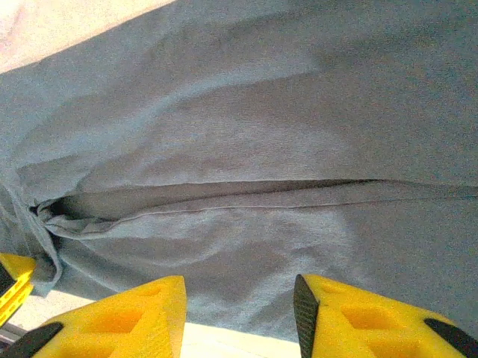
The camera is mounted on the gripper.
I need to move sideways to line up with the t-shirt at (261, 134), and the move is 0.014 m right.
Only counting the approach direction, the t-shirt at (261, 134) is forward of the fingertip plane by 0.109 m.
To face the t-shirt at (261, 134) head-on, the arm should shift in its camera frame up.
